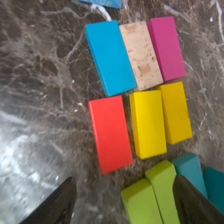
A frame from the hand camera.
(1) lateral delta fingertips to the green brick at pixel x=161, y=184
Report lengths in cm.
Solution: 4 right
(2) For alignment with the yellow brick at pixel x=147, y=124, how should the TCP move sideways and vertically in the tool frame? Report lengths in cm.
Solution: 2 right, 2 up
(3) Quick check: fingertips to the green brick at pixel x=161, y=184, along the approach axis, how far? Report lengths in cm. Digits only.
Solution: 2
